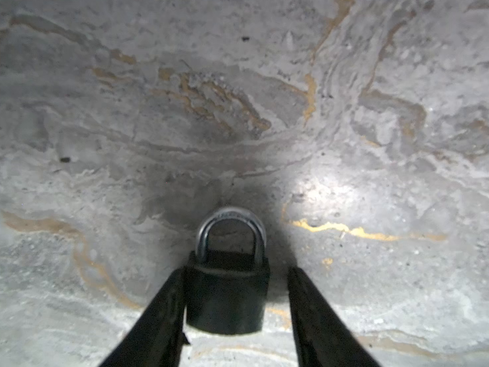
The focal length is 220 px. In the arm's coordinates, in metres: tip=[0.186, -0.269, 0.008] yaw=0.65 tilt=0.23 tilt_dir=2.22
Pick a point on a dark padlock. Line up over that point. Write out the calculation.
Dark padlock: at (225, 296)
Going straight down, the gripper lands at: (236, 284)
Offset right in the image ~ -0.004 m
Offset up in the image ~ 0.004 m
Image right, in the arm's axes = (cos(yaw), sin(yaw)) = (cos(0.65), sin(0.65)) = (0.796, 0.605)
Image up, in the arm's axes = (-sin(yaw), cos(yaw)) = (-0.605, 0.796)
Move = offset right * image right + offset up * image up = -0.004 * (0.796, 0.605) + 0.004 * (-0.605, 0.796) = (-0.006, 0.001) m
Target = tip + move = (0.186, -0.269) + (-0.006, 0.001) = (0.180, -0.268) m
Length of the move = sqrt((-0.006)**2 + 0.001**2) = 0.006 m
Lined up already (within 0.02 m)? 0.006 < 0.02, so yes
